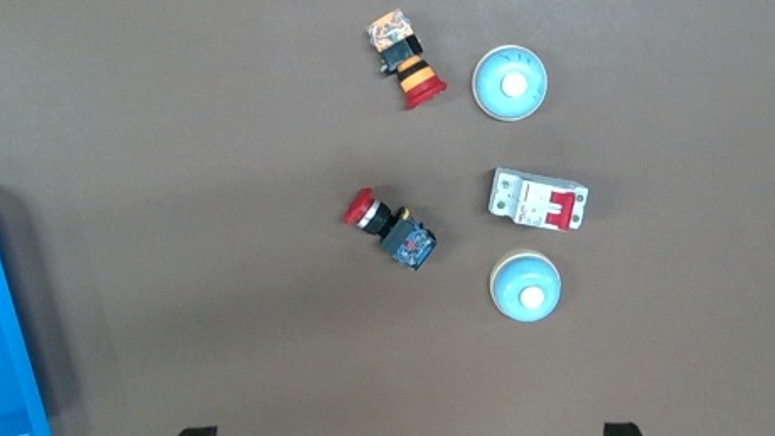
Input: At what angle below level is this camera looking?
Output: 78 degrees
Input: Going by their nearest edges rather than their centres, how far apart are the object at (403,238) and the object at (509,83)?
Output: 107 mm
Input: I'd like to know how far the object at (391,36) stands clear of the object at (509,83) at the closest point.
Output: 22 mm
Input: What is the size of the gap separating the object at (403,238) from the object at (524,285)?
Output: 59 mm
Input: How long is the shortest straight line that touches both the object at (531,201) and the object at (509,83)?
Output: 39 mm
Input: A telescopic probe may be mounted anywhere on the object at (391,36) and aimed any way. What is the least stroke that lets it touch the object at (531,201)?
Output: 79 mm
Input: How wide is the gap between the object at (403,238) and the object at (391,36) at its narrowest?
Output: 77 mm
